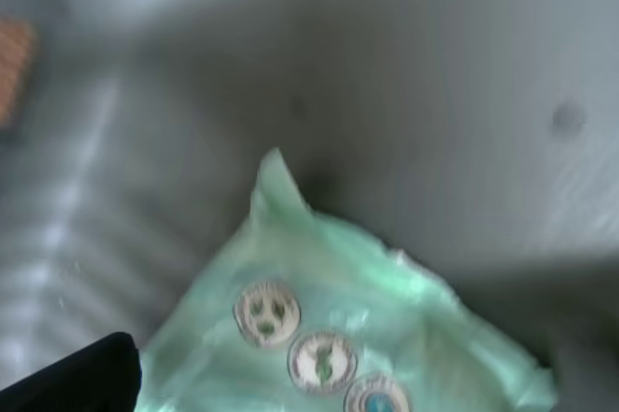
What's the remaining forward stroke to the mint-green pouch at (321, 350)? 6 mm
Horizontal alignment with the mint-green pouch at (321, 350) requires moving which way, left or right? left
